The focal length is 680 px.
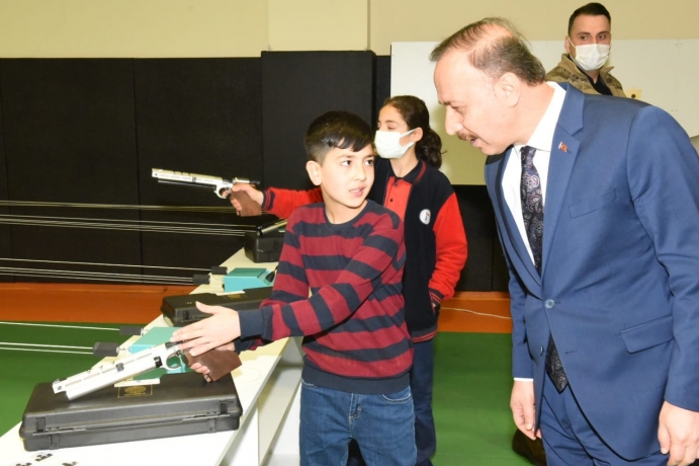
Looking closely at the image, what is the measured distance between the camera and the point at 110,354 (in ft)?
5.43

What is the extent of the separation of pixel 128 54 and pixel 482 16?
300cm

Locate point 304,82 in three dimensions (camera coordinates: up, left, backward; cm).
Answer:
(115, 34, -515)

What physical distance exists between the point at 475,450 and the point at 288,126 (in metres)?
2.95

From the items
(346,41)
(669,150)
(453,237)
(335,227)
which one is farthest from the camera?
(346,41)

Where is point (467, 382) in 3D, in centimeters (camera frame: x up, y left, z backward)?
(-86, -68, -391)

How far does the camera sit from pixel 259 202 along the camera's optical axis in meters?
3.03

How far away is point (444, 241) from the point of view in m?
2.79

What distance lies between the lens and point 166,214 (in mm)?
5803

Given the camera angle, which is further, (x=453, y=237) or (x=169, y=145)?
(x=169, y=145)

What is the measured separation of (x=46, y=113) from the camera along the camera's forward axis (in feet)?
18.9

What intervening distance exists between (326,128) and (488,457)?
6.07 feet

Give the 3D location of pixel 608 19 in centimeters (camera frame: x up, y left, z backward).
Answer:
(103, -126, -329)

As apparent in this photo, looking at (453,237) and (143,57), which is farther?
(143,57)

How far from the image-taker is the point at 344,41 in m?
5.24

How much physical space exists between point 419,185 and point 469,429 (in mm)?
1338

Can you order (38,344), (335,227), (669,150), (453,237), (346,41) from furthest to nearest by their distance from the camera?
(346,41) → (38,344) → (453,237) → (335,227) → (669,150)

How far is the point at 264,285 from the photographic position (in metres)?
2.96

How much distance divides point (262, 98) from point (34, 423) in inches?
158

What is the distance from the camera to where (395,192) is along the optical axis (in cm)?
275

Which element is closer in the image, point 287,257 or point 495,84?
point 495,84

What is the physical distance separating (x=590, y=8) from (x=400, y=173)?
1.35m

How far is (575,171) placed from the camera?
135 centimetres
